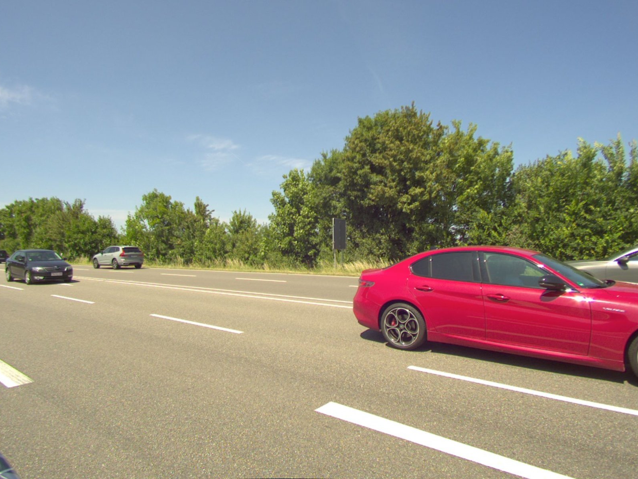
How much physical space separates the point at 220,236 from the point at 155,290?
63.9 feet

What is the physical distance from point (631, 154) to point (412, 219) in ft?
30.7

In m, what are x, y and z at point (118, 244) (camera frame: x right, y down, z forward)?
(-20.75, 0.47, 39.69)

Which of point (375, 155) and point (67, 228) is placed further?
point (67, 228)

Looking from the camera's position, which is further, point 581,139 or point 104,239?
point 104,239

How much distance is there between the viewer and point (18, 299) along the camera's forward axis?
11.2 meters

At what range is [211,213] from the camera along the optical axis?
3554 cm

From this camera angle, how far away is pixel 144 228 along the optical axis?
36232 millimetres

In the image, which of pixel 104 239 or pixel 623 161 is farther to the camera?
pixel 104 239

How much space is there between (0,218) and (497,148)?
266 ft

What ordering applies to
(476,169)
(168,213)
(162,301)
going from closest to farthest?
1. (162,301)
2. (476,169)
3. (168,213)

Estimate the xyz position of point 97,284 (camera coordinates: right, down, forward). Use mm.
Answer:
(-9396, 1851, 16219)

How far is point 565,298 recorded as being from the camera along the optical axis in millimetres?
4695

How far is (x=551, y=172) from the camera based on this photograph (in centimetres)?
1991

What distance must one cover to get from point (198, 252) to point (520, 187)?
2399cm

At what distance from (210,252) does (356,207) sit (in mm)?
14567

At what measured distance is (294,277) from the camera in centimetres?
1880

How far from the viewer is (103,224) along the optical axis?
4598 centimetres

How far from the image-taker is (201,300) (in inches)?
421

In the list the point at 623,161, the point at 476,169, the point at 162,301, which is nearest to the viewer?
the point at 162,301

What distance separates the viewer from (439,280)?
17.9ft

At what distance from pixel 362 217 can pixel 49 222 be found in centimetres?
4476

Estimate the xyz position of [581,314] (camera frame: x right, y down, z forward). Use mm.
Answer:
(2972, 833, 4782)
